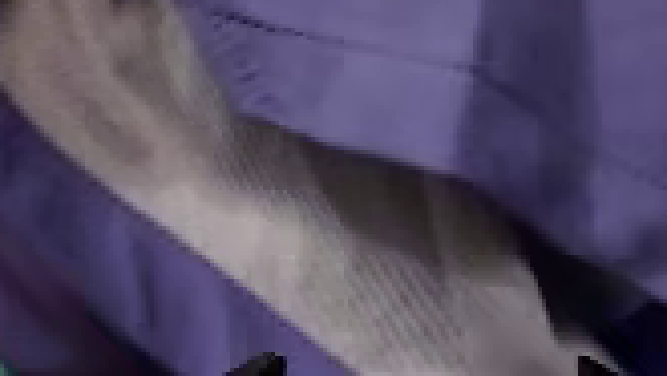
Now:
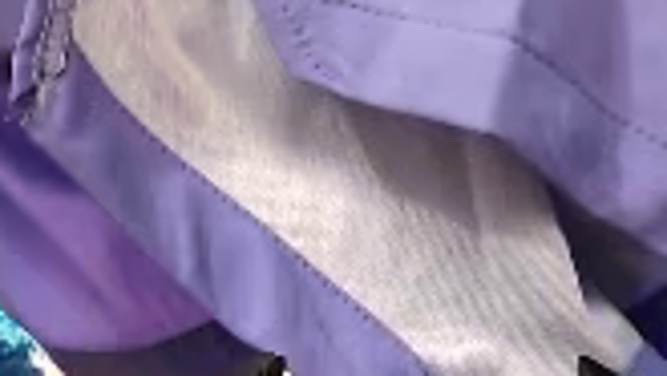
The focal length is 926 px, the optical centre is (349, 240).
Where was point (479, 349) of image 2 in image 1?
out of view
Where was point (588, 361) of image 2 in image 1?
on the gripper
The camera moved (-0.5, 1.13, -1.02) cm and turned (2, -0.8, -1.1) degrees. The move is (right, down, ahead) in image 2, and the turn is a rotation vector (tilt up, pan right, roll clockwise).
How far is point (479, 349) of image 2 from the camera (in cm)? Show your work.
Match in image 1: out of view, so can't triangulate
Depth ≈ 16.6 cm
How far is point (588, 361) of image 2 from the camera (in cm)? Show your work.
Match in image 1: it moves with the camera, so can't triangulate
Depth ≈ 15.9 cm
